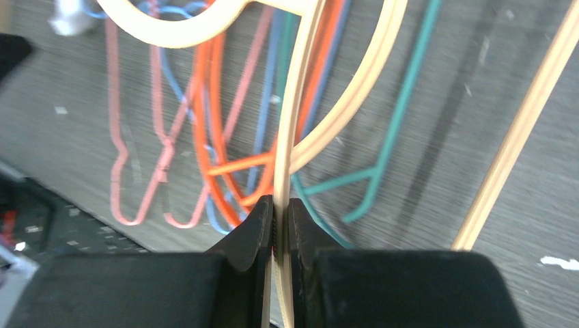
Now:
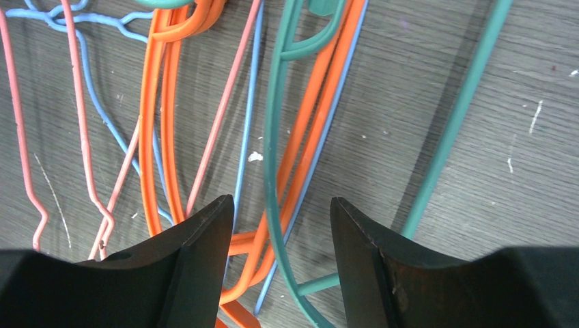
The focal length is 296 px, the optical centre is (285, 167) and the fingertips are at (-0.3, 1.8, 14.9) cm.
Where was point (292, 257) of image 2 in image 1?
[301, 177]
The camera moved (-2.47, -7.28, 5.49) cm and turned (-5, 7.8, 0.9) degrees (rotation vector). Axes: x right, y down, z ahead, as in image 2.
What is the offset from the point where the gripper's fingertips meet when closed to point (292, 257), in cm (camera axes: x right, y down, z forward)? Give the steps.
Same point in image 1: (301, 177)
Lens distortion: small
Corrected for the turn = (301, 177) rotated by (5, -7.8, -0.9) degrees = (261, 151)
Parallax in y = 151 - 257 = -106 px
Pixels from centre = 151 - 167 = -16 px
Depth = (focal length × move down - pixels from centre × move ahead) / parallax = (296 × (-7.28) - (-16) × 5.49) / (-106) = (-2154.88 - (-87.84)) / (-106) = -2067.04 / (-106) = 19.5 cm
Right of the camera = (x - centre x) × depth / focal length = (292 - 285) × 19.5 / 296 = 0.5 cm
Down from the camera = (y - centre y) × depth / focal length = (257 - 167) × 19.5 / 296 = 5.9 cm
From the fingertips = (right, down, depth) - fingertips = (0.5, 5.9, 19.5) - (-0.3, 1.8, 14.9) = (0.8, 4.1, 4.6) cm
Would closing now pinch that exact spot? no
